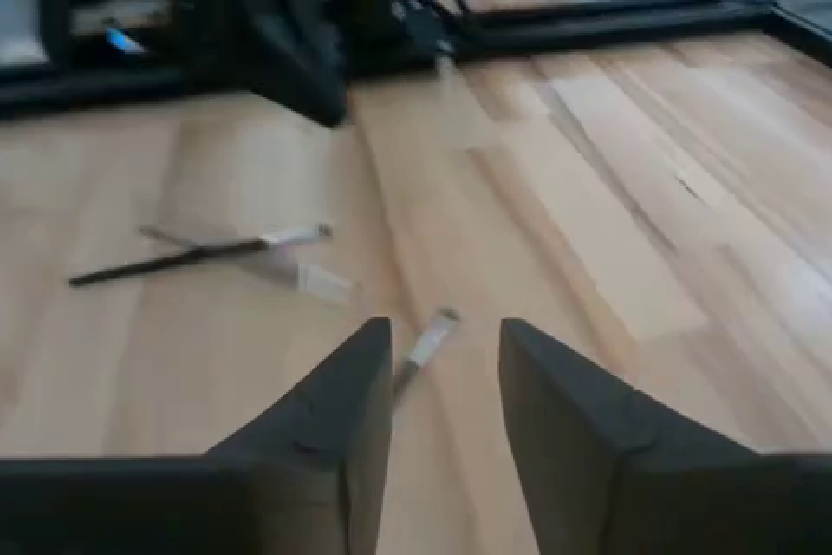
Would a 0.27m advance of the TCP along its approach vector fall short of the thin brush at pixel (430, 340)?

No.

